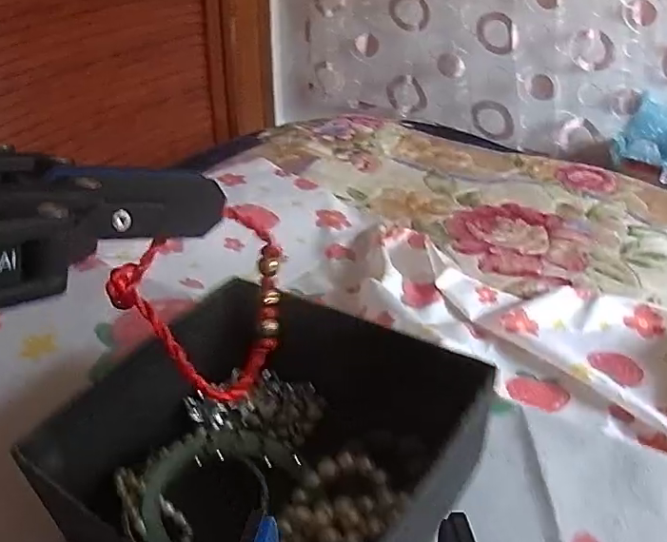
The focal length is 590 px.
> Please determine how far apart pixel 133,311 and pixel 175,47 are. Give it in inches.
38.8 inches
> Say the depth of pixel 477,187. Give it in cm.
118.3 centimetres
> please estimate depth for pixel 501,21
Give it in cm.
179.7 centimetres
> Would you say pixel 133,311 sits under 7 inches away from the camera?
No
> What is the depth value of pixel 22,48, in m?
0.843 metres
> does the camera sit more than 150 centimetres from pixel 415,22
Yes
